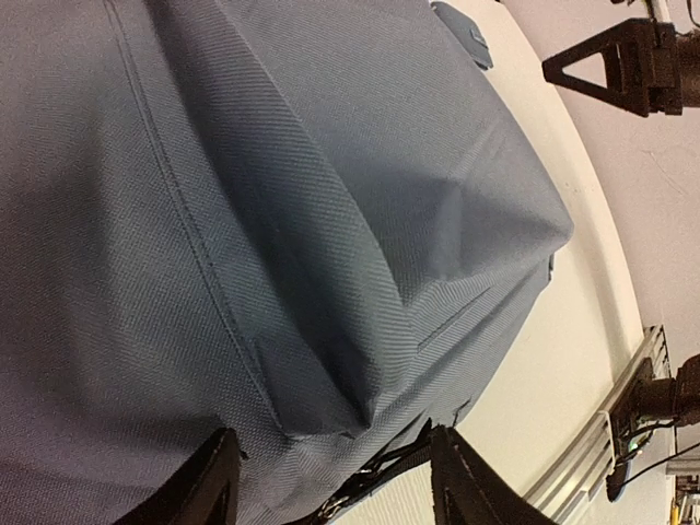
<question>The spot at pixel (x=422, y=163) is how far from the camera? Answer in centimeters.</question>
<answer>That's 14.6 centimeters.</answer>
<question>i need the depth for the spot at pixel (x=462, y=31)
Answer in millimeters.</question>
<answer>The spot at pixel (x=462, y=31) sits about 410 millimeters away.</answer>
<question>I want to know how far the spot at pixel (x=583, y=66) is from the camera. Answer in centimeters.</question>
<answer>Its depth is about 52.4 centimeters.</answer>
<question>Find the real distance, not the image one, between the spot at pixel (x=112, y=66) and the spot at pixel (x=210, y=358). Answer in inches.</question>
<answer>Roughly 4.3 inches.</answer>
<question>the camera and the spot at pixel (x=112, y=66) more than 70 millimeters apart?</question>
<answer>yes</answer>
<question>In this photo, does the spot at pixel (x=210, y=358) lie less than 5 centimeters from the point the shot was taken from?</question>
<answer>no</answer>
